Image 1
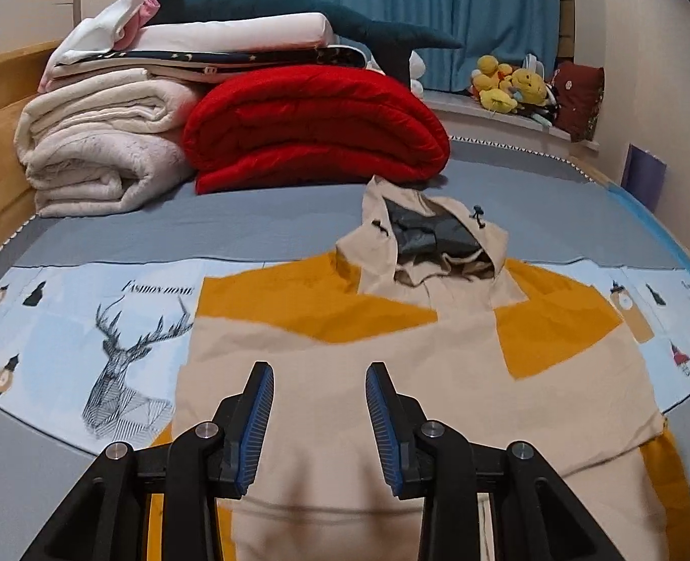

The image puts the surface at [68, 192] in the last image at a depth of 21.2 inches.
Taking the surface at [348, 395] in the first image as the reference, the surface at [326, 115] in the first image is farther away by 10.9 inches.
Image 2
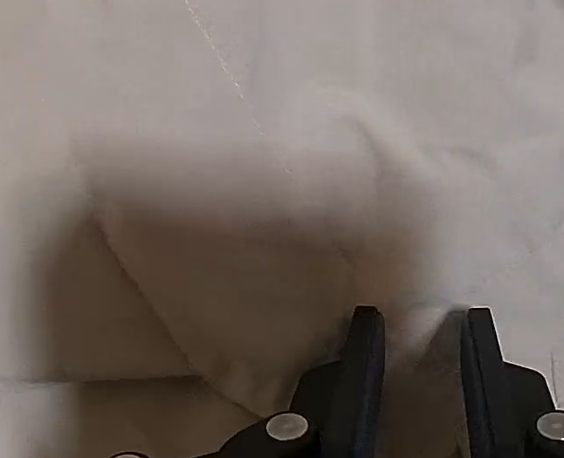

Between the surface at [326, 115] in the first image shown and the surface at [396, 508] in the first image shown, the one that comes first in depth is the surface at [396, 508] in the first image shown.
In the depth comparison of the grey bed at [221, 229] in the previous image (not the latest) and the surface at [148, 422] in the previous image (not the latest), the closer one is the surface at [148, 422] in the previous image (not the latest).
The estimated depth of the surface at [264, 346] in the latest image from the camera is 5.2 inches.
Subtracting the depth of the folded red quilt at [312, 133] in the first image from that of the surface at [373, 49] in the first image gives 3.7 inches.
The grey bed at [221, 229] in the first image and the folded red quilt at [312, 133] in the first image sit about 10.3 inches from each other.
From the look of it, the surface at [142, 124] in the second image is 5.0 inches from the camera.
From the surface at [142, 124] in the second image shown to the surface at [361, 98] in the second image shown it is 2.2 inches.
